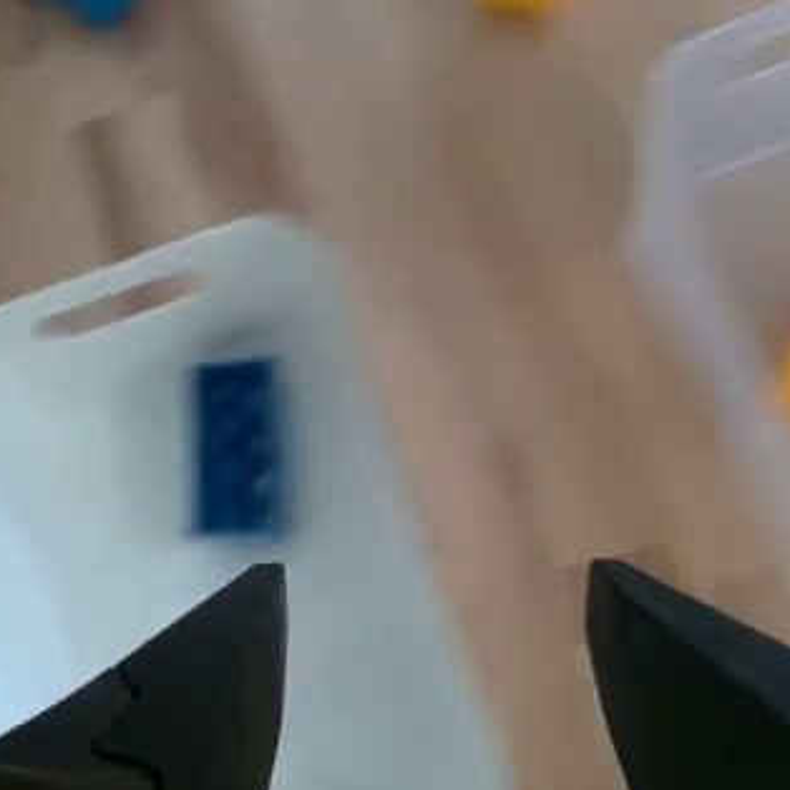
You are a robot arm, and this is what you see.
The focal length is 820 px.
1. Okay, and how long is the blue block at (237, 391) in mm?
I make the blue block at (237, 391) about 64 millimetres.
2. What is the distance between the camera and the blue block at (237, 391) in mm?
Roughly 298 millimetres.
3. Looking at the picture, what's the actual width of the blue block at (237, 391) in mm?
30 millimetres wide.
